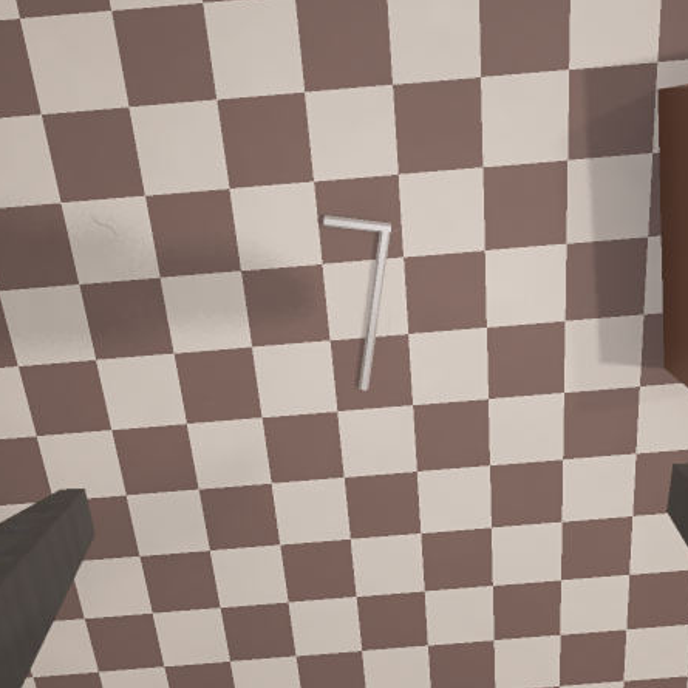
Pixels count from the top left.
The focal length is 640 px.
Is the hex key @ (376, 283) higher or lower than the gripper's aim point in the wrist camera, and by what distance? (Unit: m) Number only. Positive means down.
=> -0.012
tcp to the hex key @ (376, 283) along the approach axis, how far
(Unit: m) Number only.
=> 0.089
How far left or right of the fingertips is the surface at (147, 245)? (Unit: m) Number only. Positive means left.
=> +0.066
